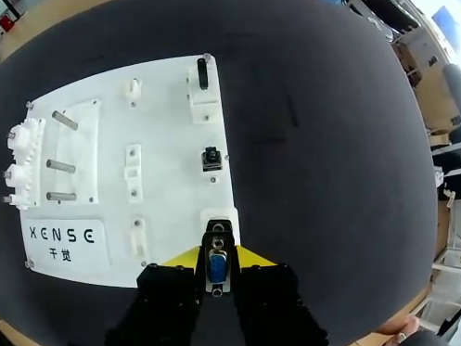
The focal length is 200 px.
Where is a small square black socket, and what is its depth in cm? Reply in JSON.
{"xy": [211, 158], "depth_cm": 16.5}
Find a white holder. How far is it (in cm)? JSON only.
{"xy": [205, 109], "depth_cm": 18.0}
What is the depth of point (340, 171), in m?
0.212
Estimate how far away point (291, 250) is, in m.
0.195
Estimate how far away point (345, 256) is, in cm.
20.2
